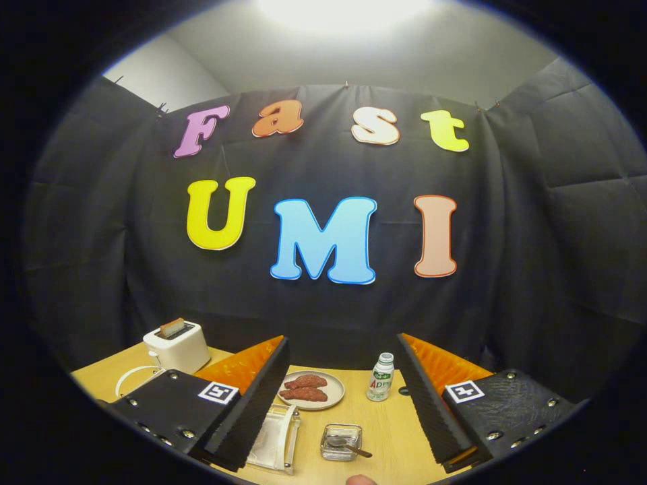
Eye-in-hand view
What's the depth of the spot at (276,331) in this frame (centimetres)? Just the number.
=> 69.4
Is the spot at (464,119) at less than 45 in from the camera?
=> yes
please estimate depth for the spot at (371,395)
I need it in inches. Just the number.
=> 17.3
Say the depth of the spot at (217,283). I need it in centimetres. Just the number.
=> 72.8
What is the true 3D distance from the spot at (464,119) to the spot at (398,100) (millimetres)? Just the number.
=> 302
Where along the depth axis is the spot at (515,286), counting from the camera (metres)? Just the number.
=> 0.535
